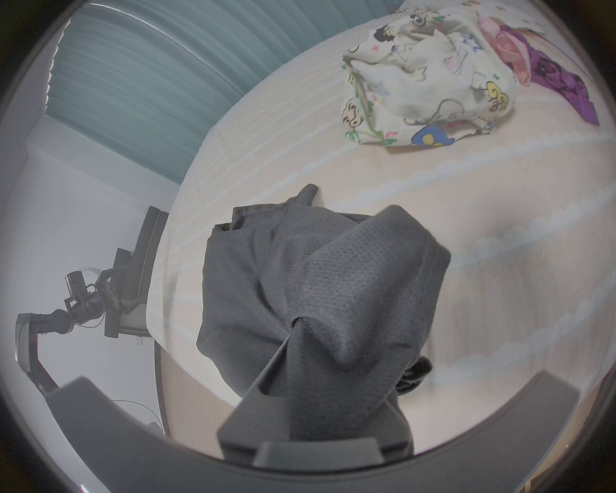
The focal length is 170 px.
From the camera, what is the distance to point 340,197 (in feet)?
0.55

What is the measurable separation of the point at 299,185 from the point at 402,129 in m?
0.13

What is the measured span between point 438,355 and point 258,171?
1.122ft

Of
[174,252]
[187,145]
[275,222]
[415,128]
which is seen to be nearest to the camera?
[415,128]

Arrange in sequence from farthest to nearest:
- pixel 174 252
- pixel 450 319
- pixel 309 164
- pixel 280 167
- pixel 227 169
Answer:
pixel 174 252, pixel 227 169, pixel 280 167, pixel 309 164, pixel 450 319

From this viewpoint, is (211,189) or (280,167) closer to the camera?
(280,167)

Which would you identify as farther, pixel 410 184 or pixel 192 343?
pixel 192 343

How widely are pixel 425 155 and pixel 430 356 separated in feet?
0.56

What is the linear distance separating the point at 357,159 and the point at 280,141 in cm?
18.4

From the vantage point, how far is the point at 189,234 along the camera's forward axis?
41.0cm

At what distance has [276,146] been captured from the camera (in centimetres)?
27.9

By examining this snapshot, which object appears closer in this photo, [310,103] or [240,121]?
[310,103]

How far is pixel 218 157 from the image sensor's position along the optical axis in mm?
489

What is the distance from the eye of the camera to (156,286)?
1.742 feet

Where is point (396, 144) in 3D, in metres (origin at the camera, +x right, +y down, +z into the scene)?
(0.083, -0.095, 0.129)

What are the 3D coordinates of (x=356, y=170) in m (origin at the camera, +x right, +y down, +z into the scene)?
(0.053, -0.082, 0.165)

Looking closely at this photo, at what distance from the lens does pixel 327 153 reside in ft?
0.65

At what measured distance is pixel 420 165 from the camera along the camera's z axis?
0.420 feet

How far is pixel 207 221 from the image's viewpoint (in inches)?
13.92

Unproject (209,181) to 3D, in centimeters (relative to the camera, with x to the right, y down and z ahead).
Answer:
(-30.6, -20.5, 45.3)

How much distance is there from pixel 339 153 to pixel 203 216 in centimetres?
36.6

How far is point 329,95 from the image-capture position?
0.806 feet

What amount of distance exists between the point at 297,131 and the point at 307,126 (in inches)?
0.90
